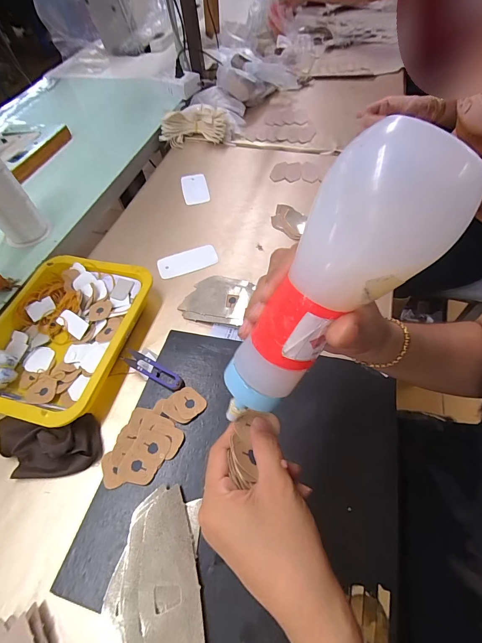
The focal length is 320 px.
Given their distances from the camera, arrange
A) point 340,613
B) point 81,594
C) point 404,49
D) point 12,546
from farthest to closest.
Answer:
point 404,49, point 12,546, point 81,594, point 340,613

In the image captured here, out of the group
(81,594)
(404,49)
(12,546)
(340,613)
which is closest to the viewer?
(340,613)

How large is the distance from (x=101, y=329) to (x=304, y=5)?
1363 mm

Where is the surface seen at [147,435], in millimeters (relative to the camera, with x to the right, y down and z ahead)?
(-107, 130, 367)

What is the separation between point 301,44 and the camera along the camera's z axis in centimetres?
102.6

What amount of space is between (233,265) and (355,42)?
3.352 feet

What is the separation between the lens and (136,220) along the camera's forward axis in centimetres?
62.3

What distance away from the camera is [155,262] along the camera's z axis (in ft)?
1.86

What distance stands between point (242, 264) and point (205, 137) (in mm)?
419

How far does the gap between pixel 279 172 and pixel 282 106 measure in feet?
0.94

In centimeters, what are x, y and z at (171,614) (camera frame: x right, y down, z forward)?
(-6.0, 25.1, 27.6)

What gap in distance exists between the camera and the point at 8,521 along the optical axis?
1.160ft

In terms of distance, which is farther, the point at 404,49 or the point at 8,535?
the point at 404,49

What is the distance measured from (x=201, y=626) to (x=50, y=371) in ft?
1.13

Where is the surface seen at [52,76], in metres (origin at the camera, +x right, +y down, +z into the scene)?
(-0.590, -0.764, 1.004)

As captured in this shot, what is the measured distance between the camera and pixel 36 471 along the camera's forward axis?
0.38m

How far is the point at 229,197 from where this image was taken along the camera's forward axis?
65.8 cm

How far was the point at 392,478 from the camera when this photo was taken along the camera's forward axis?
331 millimetres

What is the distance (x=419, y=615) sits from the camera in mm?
301

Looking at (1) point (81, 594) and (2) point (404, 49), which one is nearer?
(1) point (81, 594)

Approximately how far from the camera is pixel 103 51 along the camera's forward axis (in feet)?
3.46

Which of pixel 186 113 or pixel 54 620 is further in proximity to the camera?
pixel 186 113

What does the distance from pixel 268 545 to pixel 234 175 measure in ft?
2.23
